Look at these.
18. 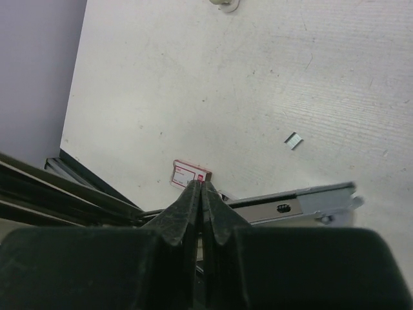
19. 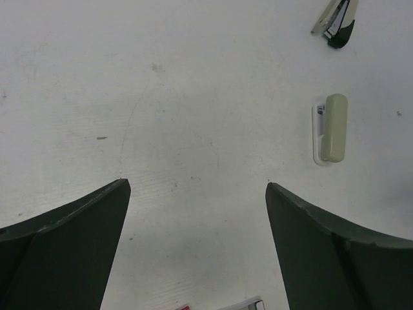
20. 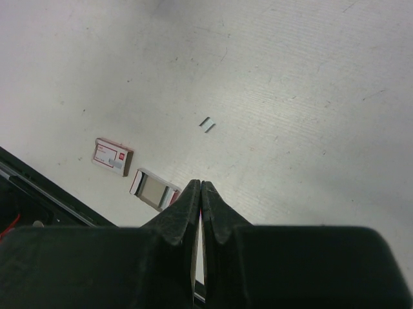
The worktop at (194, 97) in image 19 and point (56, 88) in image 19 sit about 18.1 cm from each other.
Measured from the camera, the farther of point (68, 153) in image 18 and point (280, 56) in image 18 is point (68, 153) in image 18.
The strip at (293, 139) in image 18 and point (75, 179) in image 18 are 49.9 cm apart.
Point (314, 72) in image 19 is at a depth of 44.3 cm.
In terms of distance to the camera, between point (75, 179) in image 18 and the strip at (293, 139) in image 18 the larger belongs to point (75, 179) in image 18.
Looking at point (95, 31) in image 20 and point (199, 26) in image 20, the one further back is point (95, 31) in image 20.
